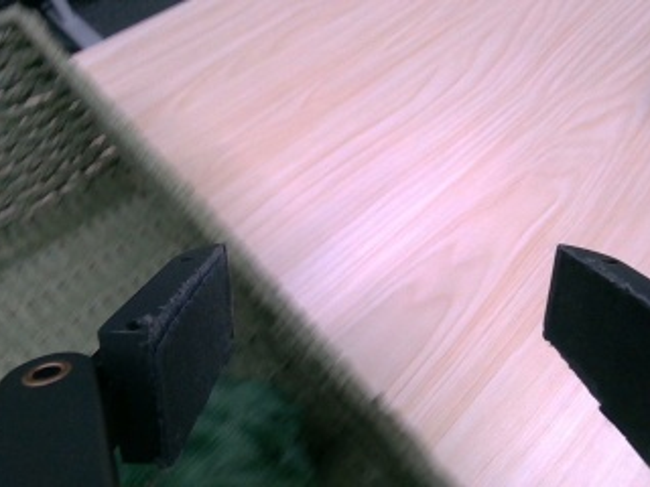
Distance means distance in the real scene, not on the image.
A straight line from pixel (x=275, y=307) to pixel (x=80, y=74) would be 158 mm long.
Pixel (x=502, y=447) lies at roughly 224 mm from the camera.
In the real scene, pixel (x=624, y=72) and pixel (x=516, y=272) are separated by 233 mm, point to point.
The real-world distance between pixel (x=502, y=447) and pixel (x=563, y=419) is approximately 38 mm.
For pixel (x=275, y=307) versus pixel (x=624, y=72), the deeper object is pixel (x=624, y=72).
Between pixel (x=212, y=360) and pixel (x=516, y=272), the lens is nearest to pixel (x=212, y=360).
The distance between the lens and pixel (x=563, y=419) is 229 mm.
Pixel (x=80, y=74) lies at roughly 214 mm from the camera.
